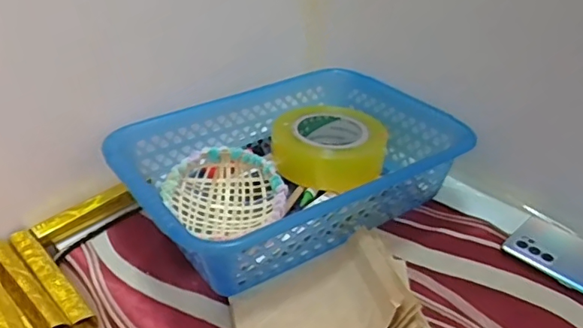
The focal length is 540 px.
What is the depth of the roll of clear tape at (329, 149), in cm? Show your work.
Edge pixels: (271, 149), (386, 149)
Actual size ≈ 13.6 cm
Size in pixels = 386 - 271 = 115 px
Distance = focal length × actual size / size in pixels = 540 × 13.6 / 115 = 63.9 cm
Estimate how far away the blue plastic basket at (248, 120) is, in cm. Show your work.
Edge pixels: (186, 257), (462, 122)
Actual size ≈ 32.5 cm
Size in pixels = √((462 - 186)² + (257 - 122)²) = 307 px
Distance = focal length × actual size / size in pixels = 540 × 32.5 / 307 = 57.2 cm
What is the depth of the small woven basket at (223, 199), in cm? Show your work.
Edge pixels: (159, 194), (288, 194)
Actual size ≈ 13.1 cm
Size in pixels = 288 - 159 = 129 px
Distance = focal length × actual size / size in pixels = 540 × 13.1 / 129 = 54.8 cm
